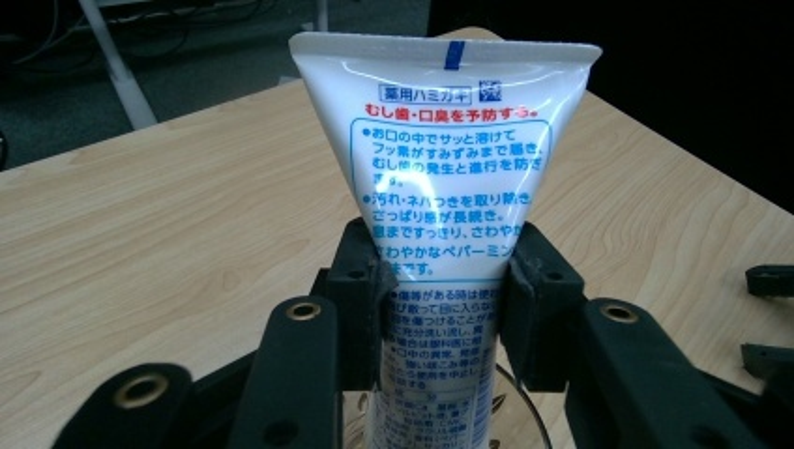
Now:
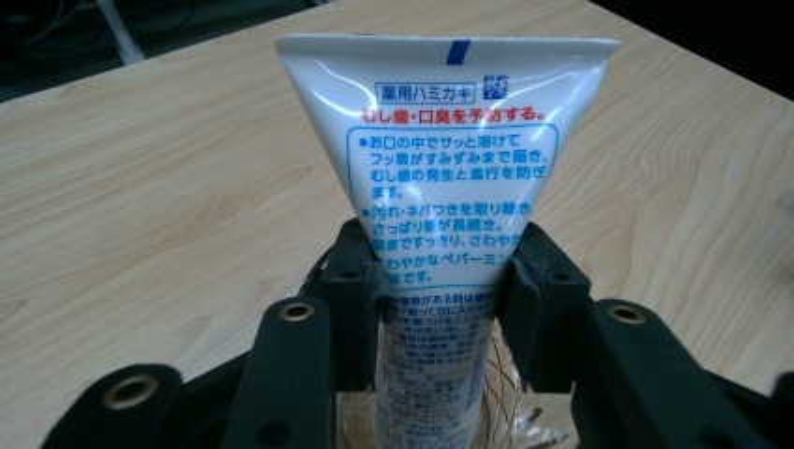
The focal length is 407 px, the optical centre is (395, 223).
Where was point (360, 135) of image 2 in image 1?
moved
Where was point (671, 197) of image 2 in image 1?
[630, 274]
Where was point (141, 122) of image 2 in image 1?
[150, 190]
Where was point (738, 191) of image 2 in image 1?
[688, 269]
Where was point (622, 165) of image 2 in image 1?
[589, 242]
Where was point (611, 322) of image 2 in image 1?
on the gripper
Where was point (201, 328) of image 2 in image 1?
hidden
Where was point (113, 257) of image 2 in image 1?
[124, 327]
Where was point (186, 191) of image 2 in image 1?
[192, 262]
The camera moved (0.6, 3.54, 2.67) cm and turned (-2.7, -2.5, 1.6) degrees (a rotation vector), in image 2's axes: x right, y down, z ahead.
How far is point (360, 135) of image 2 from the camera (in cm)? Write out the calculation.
Same point in image 1: it moved, so can't triangulate
Estimated depth ≈ 7.9 cm
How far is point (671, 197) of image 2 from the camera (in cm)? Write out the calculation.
Same point in image 1: (630, 274)
Lens distortion: small
With the camera's turn undone = (630, 274) rotated by (2.7, 2.5, -1.6) degrees = (654, 249)
Parallax in y = 249 - 197 = 52 px
Pixels from centre = 249 - 223 = 26 px
Depth = (focal length * move down - pixels from centre * move ahead) / parallax = (407 * 3.54 - 26 * 2.67) / 52 = (1440.78 - 69.42) / 52 = 1371.36 / 52 = 26.4 cm
